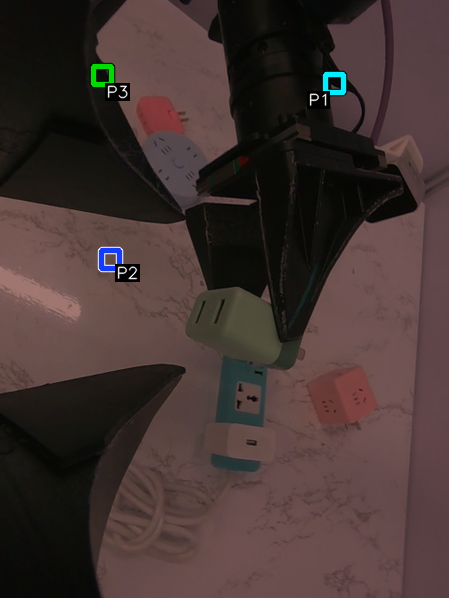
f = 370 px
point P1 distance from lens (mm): 208
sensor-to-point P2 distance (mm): 436
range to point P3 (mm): 76
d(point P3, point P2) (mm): 376
